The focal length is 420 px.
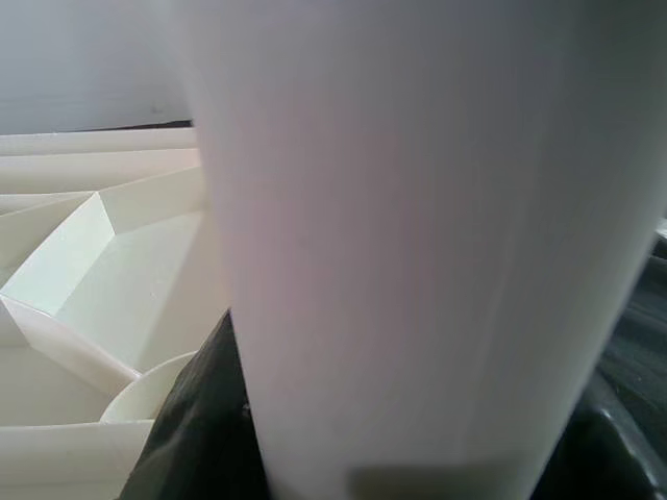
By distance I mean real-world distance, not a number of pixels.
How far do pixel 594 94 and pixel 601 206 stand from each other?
0.041 ft

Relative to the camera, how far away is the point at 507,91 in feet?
0.130

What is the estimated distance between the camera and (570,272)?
0.160 feet

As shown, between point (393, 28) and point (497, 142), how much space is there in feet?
0.049

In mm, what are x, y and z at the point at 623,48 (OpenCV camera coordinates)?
(26, -18, 38)

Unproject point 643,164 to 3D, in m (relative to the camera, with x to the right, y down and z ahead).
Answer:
(0.033, -0.008, 0.044)

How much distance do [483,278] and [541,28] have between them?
0.026 metres

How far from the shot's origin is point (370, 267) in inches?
1.94

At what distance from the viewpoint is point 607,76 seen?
39mm

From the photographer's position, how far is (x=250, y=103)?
0.043m

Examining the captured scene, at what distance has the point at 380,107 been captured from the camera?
42 millimetres

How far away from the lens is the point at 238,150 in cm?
4.6

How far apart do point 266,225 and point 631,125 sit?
0.130 feet

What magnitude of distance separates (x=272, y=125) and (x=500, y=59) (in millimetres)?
23

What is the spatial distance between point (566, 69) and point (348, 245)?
0.027 metres

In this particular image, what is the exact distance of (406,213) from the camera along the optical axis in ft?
0.150

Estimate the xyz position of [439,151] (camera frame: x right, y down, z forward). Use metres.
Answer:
(0.011, -0.009, 0.042)

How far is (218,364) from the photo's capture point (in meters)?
0.064
